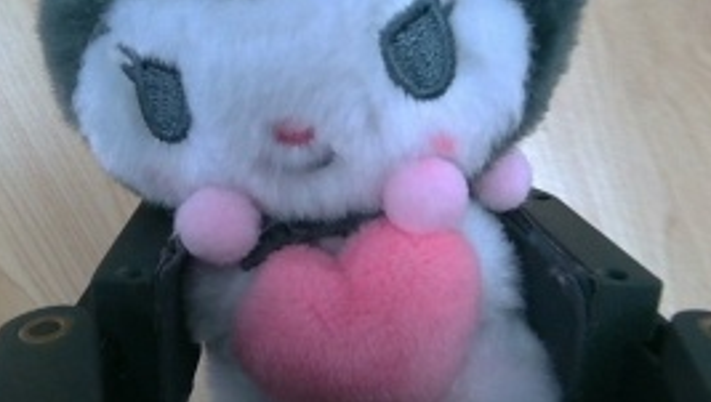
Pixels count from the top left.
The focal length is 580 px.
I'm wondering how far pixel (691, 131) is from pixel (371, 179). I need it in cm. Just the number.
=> 17.7
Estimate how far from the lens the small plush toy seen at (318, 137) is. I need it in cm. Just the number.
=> 7.0
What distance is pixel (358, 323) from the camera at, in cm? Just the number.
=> 7.2
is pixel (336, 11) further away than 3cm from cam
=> yep
